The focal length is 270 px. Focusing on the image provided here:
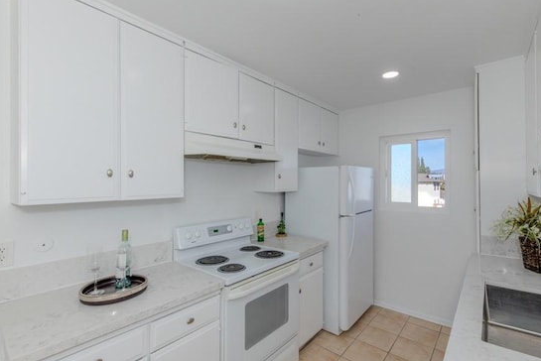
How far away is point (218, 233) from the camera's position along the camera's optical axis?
2243 millimetres

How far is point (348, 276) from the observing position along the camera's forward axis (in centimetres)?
253

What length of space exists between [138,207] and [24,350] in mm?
951

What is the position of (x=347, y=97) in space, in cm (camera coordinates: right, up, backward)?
(84, 90, -290)

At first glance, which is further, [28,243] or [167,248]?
[167,248]

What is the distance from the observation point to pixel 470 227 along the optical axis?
8.32 ft

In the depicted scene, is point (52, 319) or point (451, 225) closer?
point (52, 319)

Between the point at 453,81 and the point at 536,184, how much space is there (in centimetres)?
124

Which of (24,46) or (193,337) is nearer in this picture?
(24,46)

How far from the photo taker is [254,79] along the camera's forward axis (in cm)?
225

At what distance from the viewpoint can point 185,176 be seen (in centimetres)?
213

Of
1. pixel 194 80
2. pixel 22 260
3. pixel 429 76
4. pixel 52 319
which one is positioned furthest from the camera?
pixel 429 76

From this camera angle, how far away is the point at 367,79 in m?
2.38

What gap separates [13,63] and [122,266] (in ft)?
3.65

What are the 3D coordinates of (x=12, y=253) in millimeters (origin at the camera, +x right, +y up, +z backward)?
(-1273, -360, -1414)

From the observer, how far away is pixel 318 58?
1.99 m

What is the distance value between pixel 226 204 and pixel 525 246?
7.11 ft

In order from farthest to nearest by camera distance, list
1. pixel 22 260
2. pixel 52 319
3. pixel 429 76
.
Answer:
pixel 429 76 > pixel 22 260 > pixel 52 319

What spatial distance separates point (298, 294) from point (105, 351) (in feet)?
4.47

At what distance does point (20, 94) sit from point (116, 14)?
0.63m

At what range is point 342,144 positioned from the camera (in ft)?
11.1

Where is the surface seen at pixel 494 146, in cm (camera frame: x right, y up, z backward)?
(172, 26, -200)

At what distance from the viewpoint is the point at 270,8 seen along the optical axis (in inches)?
56.6
